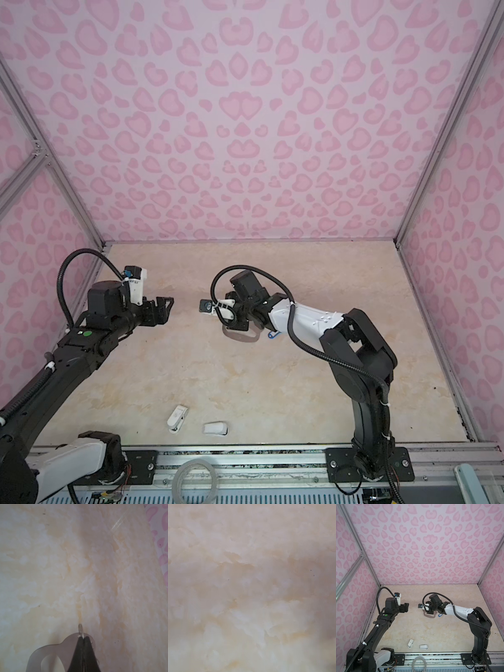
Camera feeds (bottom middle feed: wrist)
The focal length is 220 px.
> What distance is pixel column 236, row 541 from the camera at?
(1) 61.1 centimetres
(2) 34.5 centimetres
2
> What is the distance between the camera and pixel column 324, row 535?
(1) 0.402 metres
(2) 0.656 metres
1
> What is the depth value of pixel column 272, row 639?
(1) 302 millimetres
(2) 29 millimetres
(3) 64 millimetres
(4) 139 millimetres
1
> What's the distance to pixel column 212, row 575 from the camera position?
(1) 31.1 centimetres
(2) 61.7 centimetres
1
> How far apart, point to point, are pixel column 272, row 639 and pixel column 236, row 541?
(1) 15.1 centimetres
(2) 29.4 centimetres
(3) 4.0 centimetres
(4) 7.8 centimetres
1
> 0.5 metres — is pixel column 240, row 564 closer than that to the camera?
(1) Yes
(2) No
1
